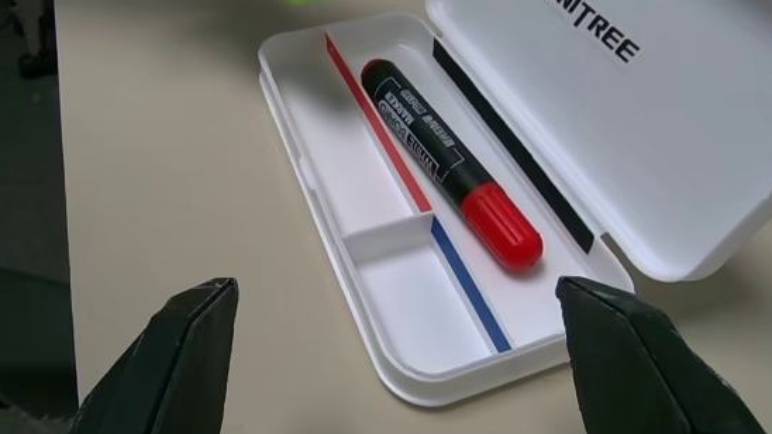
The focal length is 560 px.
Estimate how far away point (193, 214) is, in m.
0.215
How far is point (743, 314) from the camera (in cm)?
18.6
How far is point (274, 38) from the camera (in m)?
0.266
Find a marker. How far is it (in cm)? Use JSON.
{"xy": [490, 213], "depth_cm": 19.6}
